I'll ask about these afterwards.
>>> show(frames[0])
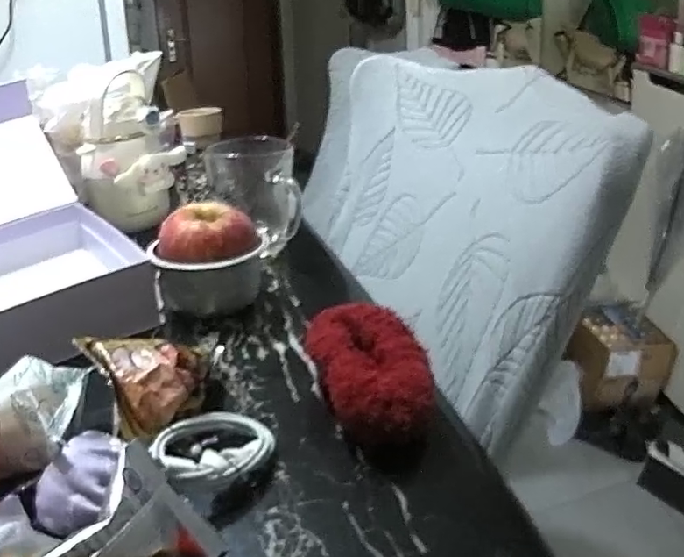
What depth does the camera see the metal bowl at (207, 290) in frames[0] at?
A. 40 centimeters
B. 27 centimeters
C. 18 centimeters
A
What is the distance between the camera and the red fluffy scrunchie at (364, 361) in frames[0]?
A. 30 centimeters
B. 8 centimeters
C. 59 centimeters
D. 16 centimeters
A
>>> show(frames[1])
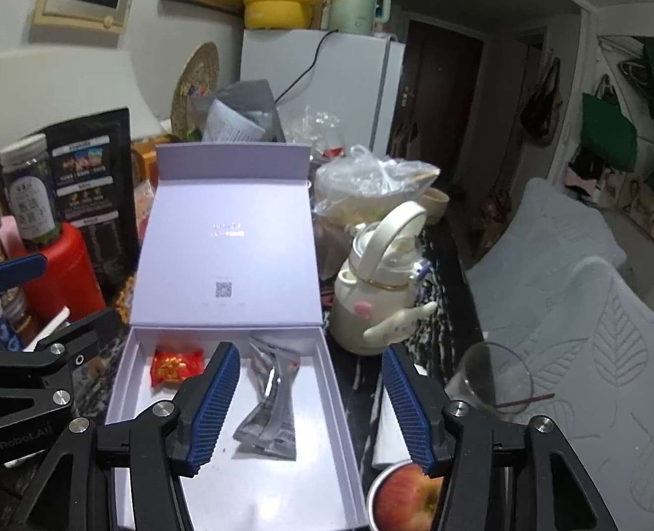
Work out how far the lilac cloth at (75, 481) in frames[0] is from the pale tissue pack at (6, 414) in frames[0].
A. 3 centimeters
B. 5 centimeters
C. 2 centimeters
B
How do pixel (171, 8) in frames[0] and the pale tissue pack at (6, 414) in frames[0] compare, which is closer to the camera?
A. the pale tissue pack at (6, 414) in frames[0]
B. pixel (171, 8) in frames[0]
A
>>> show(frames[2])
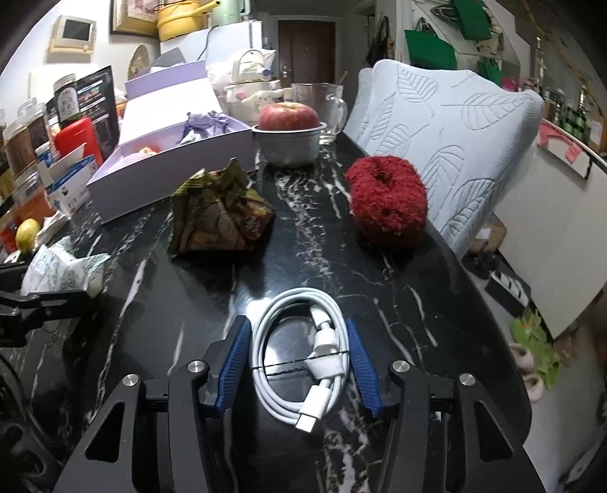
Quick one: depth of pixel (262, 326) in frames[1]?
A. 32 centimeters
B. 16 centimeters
A
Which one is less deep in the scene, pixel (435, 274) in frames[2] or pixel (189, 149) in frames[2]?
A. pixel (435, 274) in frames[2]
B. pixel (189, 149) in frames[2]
A
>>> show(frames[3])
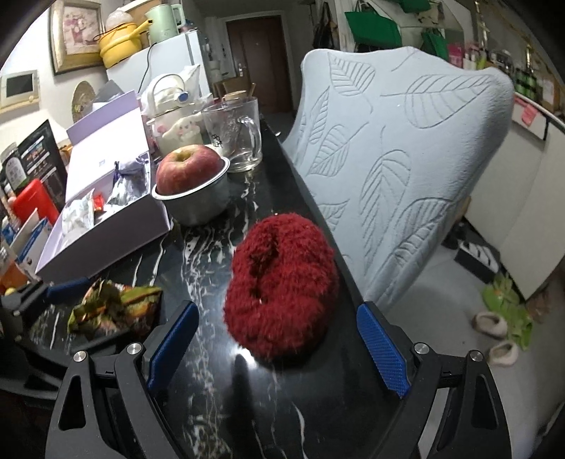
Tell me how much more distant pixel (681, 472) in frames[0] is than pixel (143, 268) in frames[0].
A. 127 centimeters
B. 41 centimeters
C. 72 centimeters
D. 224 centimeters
C
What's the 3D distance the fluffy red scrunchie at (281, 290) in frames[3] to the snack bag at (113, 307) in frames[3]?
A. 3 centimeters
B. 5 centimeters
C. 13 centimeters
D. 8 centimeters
C
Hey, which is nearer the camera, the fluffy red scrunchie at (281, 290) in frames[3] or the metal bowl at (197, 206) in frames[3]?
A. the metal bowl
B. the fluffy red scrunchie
B
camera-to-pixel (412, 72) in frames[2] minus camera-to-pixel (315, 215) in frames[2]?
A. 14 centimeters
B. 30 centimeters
A
